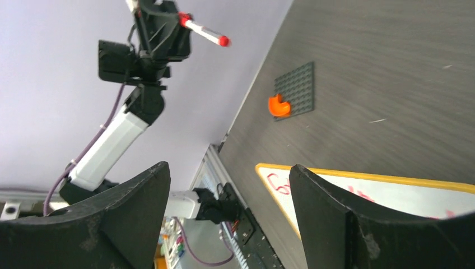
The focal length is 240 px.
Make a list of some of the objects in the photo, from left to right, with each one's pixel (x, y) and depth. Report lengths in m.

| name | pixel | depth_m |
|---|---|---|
| orange plastic object | [276, 108] | 0.631 |
| white board with yellow frame | [434, 199] | 0.217 |

